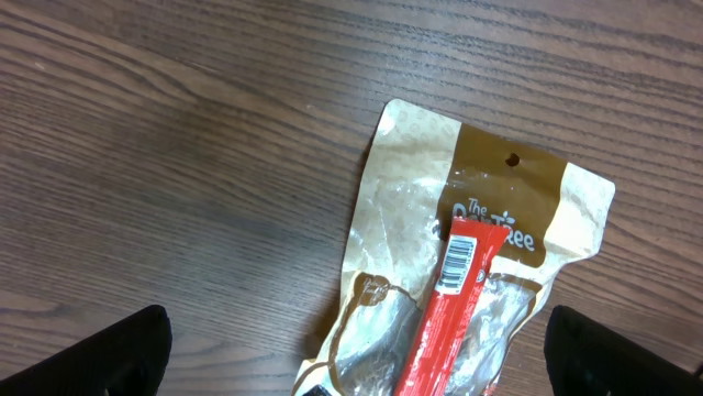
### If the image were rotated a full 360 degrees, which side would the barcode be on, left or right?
right

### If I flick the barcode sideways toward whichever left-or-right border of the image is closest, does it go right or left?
right

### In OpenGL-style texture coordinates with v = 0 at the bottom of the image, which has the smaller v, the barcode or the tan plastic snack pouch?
the barcode

